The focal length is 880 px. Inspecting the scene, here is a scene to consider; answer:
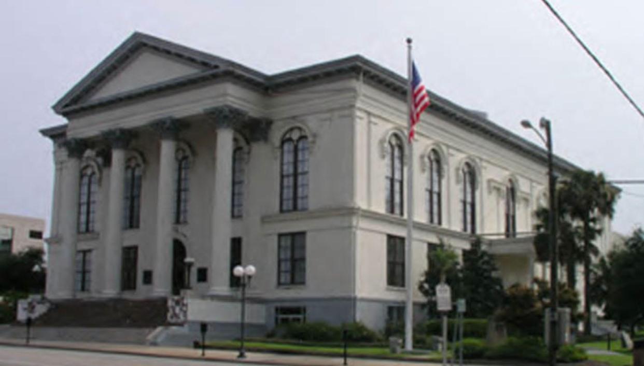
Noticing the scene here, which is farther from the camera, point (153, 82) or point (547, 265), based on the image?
point (547, 265)

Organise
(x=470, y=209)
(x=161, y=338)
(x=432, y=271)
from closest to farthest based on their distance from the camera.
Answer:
(x=161, y=338)
(x=432, y=271)
(x=470, y=209)

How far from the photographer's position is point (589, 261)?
192ft

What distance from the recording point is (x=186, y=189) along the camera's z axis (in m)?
53.4

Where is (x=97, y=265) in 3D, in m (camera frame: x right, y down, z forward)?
(-14.57, 5.34, 56.91)

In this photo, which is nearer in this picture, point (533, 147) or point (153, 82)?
point (153, 82)

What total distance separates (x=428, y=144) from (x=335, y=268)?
1143 cm

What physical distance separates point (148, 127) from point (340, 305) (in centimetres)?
1553

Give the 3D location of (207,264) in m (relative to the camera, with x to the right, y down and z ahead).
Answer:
(-6.69, 4.78, 51.28)

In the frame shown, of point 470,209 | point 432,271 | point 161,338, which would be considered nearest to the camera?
point 161,338

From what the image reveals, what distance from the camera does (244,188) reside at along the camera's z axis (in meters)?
49.8

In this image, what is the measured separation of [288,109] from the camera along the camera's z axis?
4841 cm

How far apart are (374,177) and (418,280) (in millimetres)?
7152

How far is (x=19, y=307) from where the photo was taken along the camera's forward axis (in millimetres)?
52812

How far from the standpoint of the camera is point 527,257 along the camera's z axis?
58.7 m

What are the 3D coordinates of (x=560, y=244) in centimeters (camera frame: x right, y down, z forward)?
(1550, 400, 5700)

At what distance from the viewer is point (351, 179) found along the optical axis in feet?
150

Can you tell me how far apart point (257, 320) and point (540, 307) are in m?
18.3

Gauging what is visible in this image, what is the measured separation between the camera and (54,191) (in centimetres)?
6203

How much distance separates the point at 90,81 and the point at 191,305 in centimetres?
1855

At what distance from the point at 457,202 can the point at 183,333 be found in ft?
69.7

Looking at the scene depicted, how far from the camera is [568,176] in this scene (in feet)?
241
